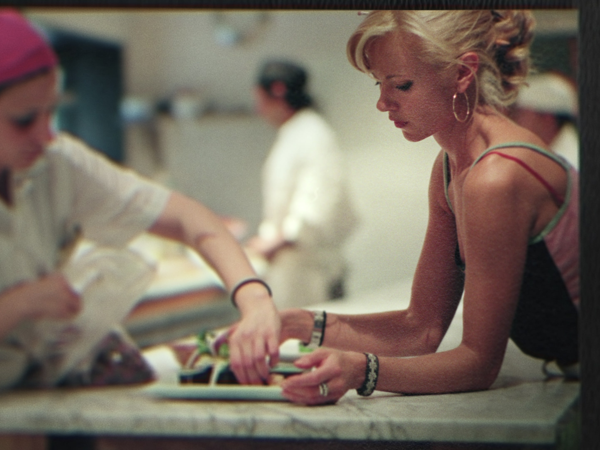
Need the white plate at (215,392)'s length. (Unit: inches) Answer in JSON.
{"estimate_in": 11.0}
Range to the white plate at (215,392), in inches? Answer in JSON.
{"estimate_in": 75.8}
